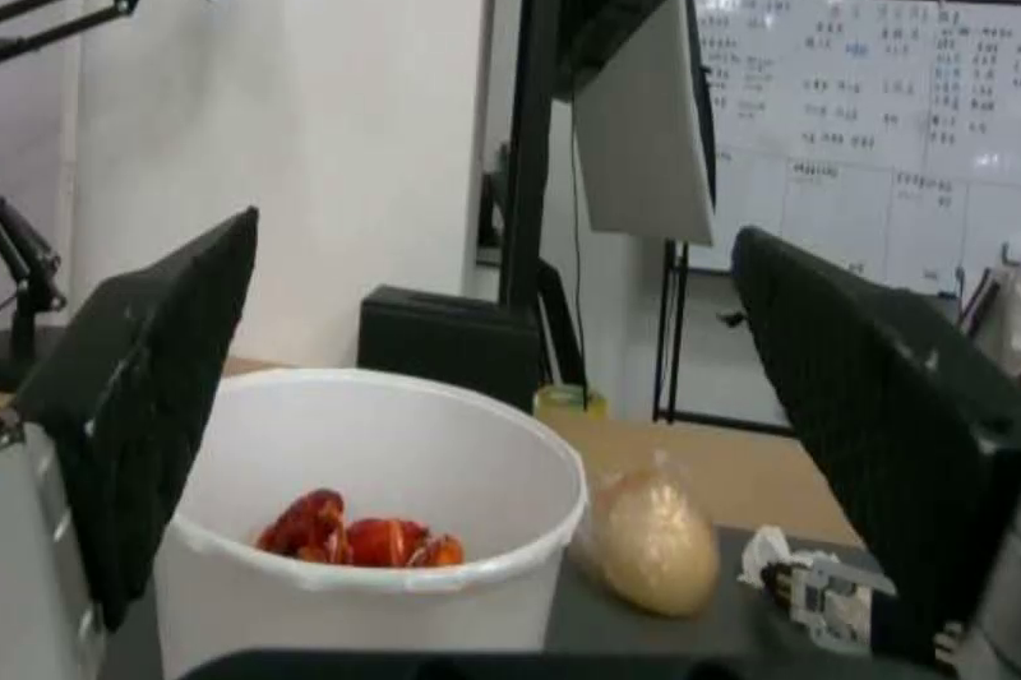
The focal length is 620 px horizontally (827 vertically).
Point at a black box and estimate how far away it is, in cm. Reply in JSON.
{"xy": [469, 343], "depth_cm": 68.2}
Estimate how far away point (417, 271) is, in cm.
81.8
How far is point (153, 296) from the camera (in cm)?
8.7
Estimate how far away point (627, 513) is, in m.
0.419
